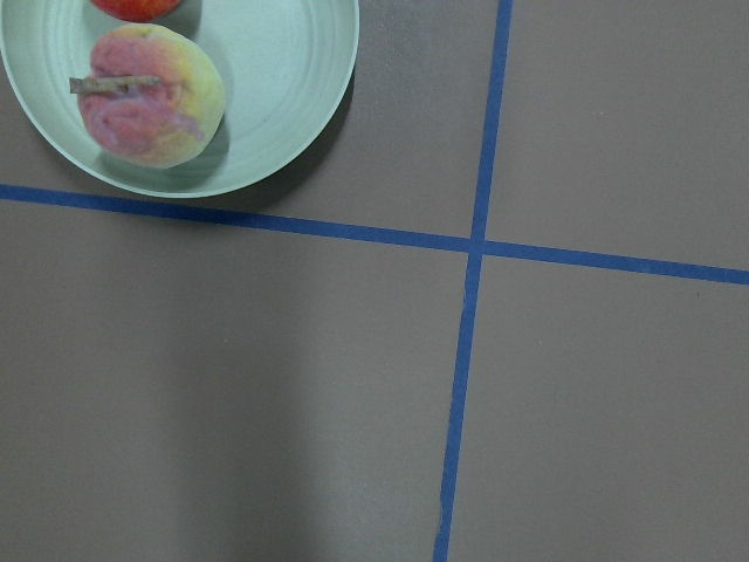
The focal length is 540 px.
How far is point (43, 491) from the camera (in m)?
0.375
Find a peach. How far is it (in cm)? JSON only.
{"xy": [152, 98], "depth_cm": 29.6}
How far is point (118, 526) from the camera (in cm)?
37.9
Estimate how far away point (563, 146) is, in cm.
39.0
